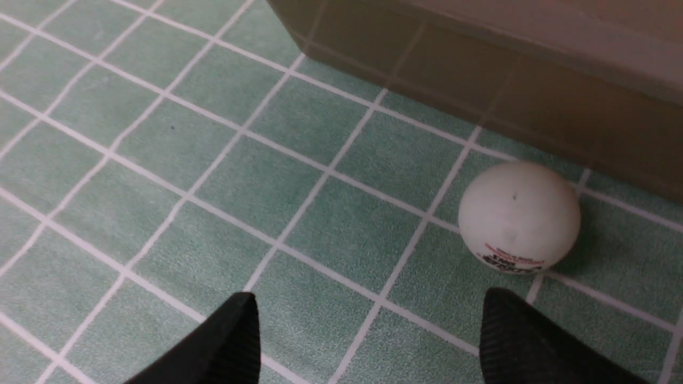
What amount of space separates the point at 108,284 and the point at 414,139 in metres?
0.141

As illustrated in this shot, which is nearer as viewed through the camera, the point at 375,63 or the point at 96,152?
the point at 375,63

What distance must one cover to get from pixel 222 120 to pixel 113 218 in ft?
0.212

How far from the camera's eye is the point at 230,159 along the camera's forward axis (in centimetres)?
21.8

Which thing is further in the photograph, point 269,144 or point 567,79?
point 269,144

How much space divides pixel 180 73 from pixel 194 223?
8.7cm

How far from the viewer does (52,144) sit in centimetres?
23.2

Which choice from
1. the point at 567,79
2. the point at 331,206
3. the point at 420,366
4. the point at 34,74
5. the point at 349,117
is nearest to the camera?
the point at 567,79

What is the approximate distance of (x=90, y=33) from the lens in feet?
0.872

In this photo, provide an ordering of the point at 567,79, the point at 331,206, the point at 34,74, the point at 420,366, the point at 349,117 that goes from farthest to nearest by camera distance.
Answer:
the point at 34,74 > the point at 349,117 > the point at 331,206 > the point at 420,366 > the point at 567,79

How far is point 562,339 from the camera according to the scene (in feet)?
0.296

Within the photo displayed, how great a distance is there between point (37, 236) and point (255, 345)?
14.6 centimetres

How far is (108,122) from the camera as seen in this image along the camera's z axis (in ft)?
0.769

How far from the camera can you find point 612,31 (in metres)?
0.115

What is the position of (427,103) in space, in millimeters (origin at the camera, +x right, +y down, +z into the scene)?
(34, -44, 218)

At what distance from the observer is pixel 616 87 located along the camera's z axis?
0.443 feet

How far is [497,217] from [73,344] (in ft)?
0.534

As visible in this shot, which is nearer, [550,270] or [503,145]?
[550,270]

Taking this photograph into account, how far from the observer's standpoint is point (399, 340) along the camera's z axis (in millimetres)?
174

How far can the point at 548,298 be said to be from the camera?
0.176m

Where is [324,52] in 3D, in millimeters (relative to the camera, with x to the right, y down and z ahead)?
(-13, -69, 223)

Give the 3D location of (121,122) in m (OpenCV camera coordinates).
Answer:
(-0.110, -0.038, 0.234)

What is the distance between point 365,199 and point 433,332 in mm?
60
